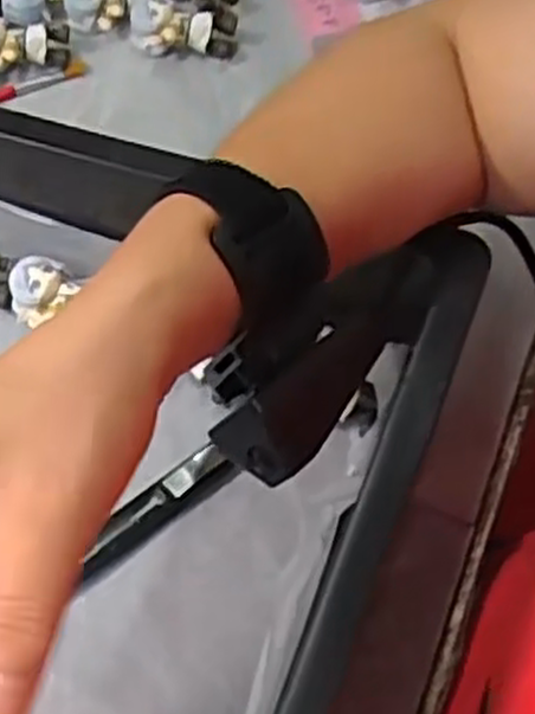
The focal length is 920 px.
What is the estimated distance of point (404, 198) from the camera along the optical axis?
0.34m

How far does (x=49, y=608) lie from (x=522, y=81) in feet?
0.82

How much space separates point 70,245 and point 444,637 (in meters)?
0.25

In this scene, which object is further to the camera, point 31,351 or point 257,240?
point 257,240

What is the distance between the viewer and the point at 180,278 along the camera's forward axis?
0.27 metres

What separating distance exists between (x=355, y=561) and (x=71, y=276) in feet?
0.77

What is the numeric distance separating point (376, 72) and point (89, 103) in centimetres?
24.4

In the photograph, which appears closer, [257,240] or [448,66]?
[257,240]

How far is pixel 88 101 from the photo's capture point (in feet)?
1.75

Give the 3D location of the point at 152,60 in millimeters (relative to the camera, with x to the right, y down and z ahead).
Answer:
(-70, -176, 549)

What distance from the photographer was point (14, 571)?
0.699 feet

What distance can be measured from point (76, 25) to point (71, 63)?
1.18 inches

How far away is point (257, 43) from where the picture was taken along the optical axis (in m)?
0.55

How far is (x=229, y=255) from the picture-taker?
0.29 meters

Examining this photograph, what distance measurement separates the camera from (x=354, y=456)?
0.40 metres

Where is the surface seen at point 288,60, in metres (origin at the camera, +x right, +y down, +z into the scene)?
(0.011, -0.170, 0.541)

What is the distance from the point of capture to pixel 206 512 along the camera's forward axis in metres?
0.40

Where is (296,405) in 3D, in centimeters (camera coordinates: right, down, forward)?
(0.9, 1.6, 30.7)

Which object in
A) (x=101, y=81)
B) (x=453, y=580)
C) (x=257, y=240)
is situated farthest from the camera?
(x=101, y=81)

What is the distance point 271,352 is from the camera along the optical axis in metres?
0.30

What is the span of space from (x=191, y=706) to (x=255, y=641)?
0.04m

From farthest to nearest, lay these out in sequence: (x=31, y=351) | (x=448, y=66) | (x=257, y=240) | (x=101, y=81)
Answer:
(x=101, y=81) → (x=448, y=66) → (x=257, y=240) → (x=31, y=351)

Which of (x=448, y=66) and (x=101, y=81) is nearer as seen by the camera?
(x=448, y=66)
